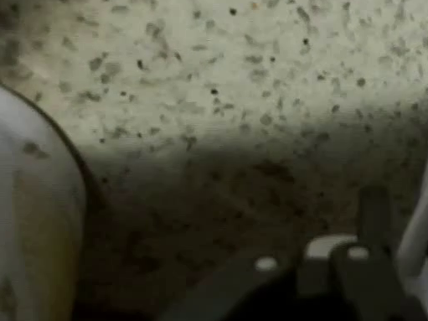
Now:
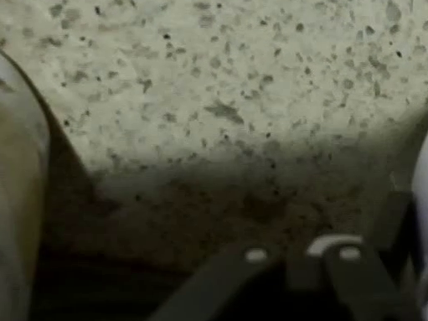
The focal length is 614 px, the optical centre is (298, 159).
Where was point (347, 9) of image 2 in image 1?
[415, 63]
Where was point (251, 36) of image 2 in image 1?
[307, 91]
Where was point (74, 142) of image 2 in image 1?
[113, 200]
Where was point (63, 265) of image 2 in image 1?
out of view
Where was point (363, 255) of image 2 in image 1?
on the gripper
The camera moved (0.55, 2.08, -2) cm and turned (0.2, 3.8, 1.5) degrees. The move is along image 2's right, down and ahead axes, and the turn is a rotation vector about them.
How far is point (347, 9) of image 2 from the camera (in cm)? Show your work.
Match in image 1: (415, 63)
Lens distortion: small
Corrected for the turn = (415, 63) rotated by (-0.2, -3.8, -1.5) degrees = (371, 64)
Parallax in y = 64 - 9 = 55 px
Pixels from centre = 64 - 159 = -95 px
Depth = (focal length × move down - pixels from centre × move ahead) / parallax = (614 × 2.08 - (-95) × (-2)) / 55 = (1277.12 - 190) / 55 = 1087.12 / 55 = 19.8 cm
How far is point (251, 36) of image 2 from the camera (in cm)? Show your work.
Match in image 1: (307, 91)
Lens distortion: small
Corrected for the turn = (307, 91) rotated by (-0.2, -3.8, -1.5) degrees = (264, 93)
Parallax in y = 93 - 36 = 57 px
Pixels from centre = 93 - 159 = -66 px
Depth = (focal length × move down - pixels from centre × move ahead) / parallax = (614 × 2.08 - (-66) × (-2)) / 57 = (1277.12 - 132) / 57 = 1145.12 / 57 = 20.1 cm
